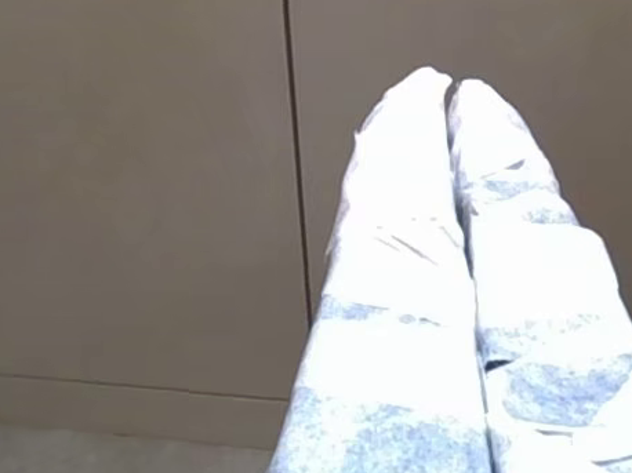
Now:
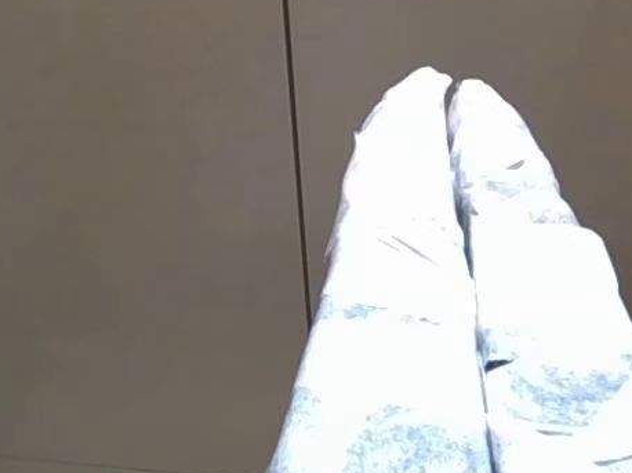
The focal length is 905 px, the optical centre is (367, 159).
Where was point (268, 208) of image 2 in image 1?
[252, 49]
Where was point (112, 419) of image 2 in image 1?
[83, 323]
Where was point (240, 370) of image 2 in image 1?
[224, 258]
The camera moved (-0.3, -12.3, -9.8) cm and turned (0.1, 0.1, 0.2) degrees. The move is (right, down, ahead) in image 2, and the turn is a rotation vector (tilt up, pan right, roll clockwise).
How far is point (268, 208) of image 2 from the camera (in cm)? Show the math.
Same point in image 1: (252, 49)
Lens distortion: small
With the camera's turn undone = (252, 49) rotated by (-0.1, -0.1, -0.2) degrees = (250, 51)
Shift in y = 51 − 208 = -157 px
Pixels from centre = 51 − 159 = -108 px
Depth = (focal length × move down − pixels from centre × move ahead) / shift = (905 × (-12.3) − (-108) × (-9.8)) / (-157) = (-11131.5 − 1058.4) / (-157) = -12189.9 / (-157) = 77.6 cm
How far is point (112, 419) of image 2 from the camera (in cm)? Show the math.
Same point in image 1: (83, 323)
Lens distortion: small
With the camera's turn undone = (83, 323) rotated by (-0.1, -0.1, -0.2) degrees = (82, 326)
Shift in y = 326 − 419 = -93 px
Pixels from centre = 326 − 159 = 167 px
Depth = (focal length × move down − pixels from centre × move ahead) / shift = (905 × (-12.3) − 167 × (-9.8)) / (-93) = (-11131.5 − (-1636.6)) / (-93) = -9494.9 / (-93) = 102.1 cm
